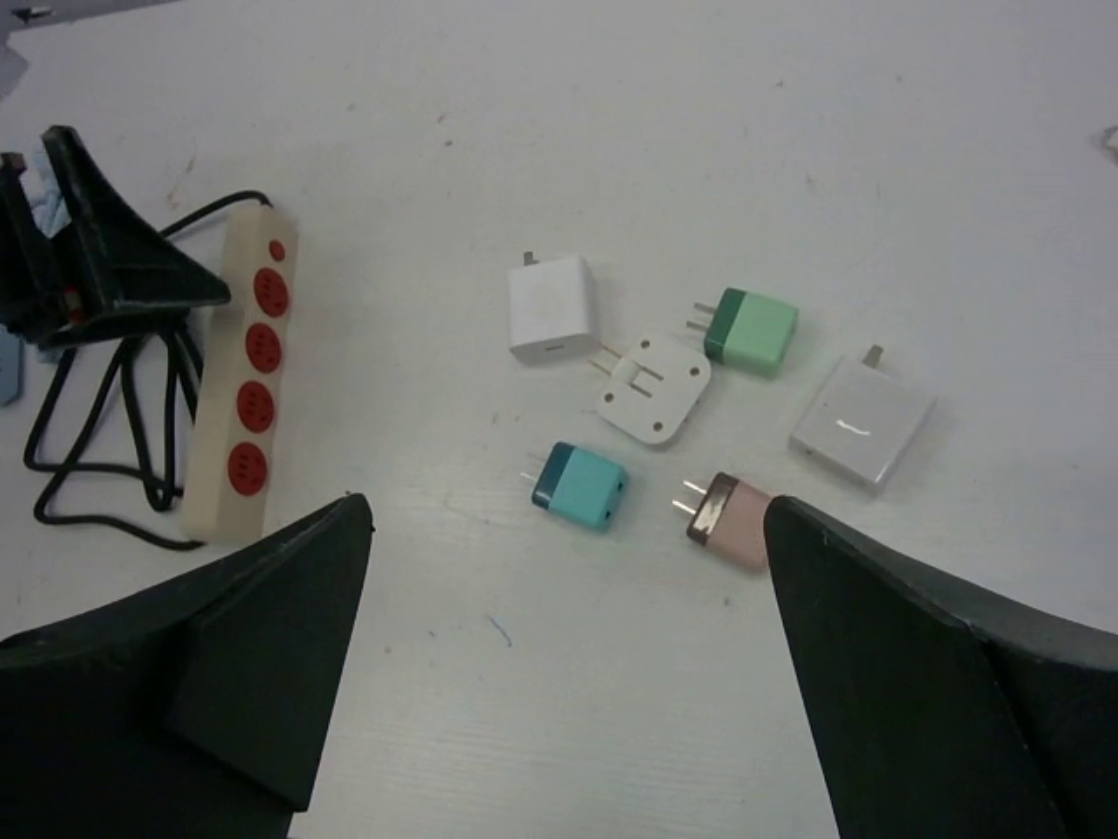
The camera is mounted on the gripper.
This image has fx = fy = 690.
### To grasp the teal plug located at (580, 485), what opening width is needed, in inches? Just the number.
1.8

